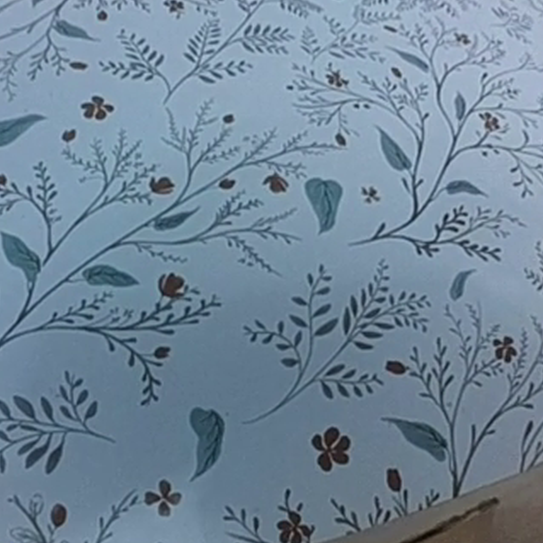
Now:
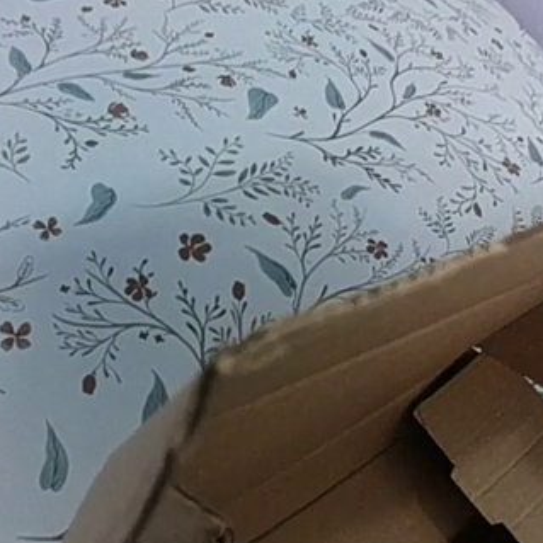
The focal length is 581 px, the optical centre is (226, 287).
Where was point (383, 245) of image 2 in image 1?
[509, 341]
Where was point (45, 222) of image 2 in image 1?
[156, 491]
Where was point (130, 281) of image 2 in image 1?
[281, 526]
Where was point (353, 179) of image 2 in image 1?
[454, 266]
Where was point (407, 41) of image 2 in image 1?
[429, 33]
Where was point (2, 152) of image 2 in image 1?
[61, 409]
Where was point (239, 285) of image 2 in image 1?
[392, 473]
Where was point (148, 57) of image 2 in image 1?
[174, 184]
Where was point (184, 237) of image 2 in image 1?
[317, 440]
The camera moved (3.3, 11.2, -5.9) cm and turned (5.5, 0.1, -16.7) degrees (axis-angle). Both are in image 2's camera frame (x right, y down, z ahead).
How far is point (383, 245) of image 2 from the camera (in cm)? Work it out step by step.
Match in image 1: (509, 341)
Lens distortion: too large to triangulate
Depth by eye ≈ 31.3 cm
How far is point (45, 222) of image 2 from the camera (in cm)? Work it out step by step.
Match in image 1: (156, 491)
Lens distortion: too large to triangulate
Depth by eye ≈ 25.4 cm
